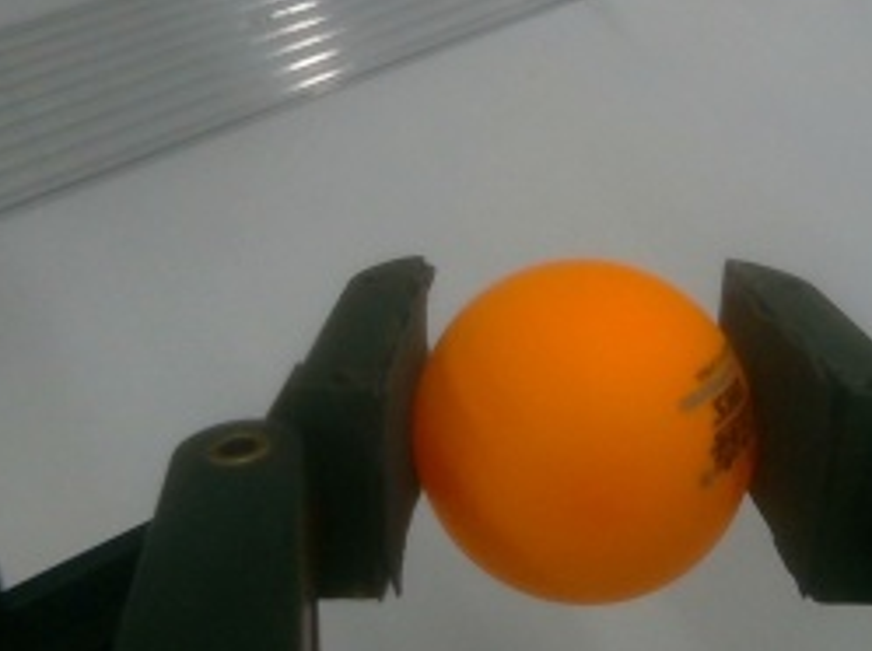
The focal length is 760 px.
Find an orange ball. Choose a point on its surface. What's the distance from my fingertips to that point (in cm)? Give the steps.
Where the fingertips would meet: pixel (563, 310), depth: about 11.2 cm
Orange ball: pixel (583, 404), depth: about 7.6 cm
Ahead = object depth - fingertip depth = 7.6 - 11.2 = -3.6 cm
Right of the fingertips: about -0.1 cm
Down from the fingertips: about 0.7 cm
Straight-line distance = sqrt(ahead^2 + right^2 + down^2) = sqrt((-3.6)^2 + (-0.1)^2 + 0.7^2) = 3.7 cm
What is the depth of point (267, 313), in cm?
20.6
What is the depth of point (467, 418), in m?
0.080
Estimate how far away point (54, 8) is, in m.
0.281
